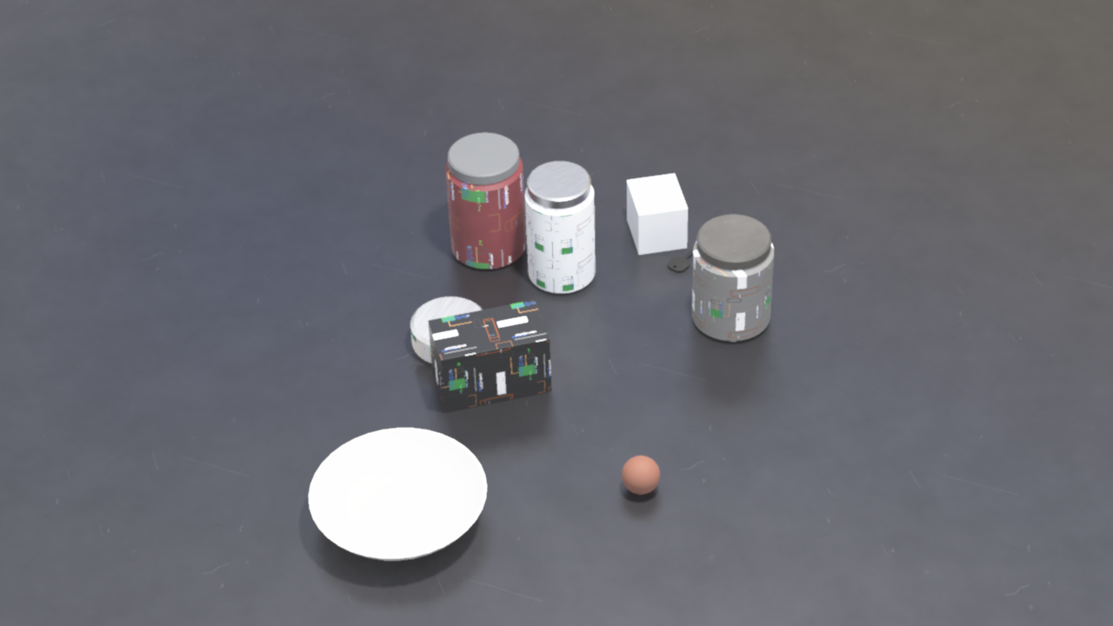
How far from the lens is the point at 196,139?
2691mm

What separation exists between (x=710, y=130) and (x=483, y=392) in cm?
55.4

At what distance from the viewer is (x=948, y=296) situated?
7.990 feet

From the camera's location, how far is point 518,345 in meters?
2.28

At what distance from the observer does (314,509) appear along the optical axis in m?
2.17

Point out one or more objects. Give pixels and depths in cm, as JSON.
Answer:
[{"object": "ball", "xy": [641, 475], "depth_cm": 219.3}, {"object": "bowl", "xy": [397, 494], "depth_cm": 222.3}]

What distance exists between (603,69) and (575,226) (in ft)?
1.48

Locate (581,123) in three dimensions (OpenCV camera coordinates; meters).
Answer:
(0.031, -0.239, 2.695)

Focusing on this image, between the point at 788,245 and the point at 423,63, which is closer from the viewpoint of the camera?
the point at 788,245

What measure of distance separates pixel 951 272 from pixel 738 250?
0.30m

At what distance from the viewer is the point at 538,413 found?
2312 millimetres

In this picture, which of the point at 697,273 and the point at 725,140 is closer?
the point at 697,273

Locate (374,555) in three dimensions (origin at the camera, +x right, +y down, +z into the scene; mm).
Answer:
(-180, 240, 2115)

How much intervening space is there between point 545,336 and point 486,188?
215 millimetres

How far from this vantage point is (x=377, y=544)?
2.17 m

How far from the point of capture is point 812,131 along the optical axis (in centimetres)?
267.1

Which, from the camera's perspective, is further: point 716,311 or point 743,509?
point 716,311

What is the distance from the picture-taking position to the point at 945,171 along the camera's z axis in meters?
2.60
